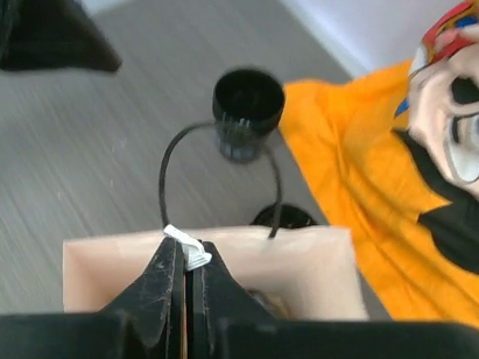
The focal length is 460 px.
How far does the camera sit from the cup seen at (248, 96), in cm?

61.5 centimeters

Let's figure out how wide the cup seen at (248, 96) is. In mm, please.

82 millimeters

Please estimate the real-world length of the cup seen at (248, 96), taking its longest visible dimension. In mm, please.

130 millimeters

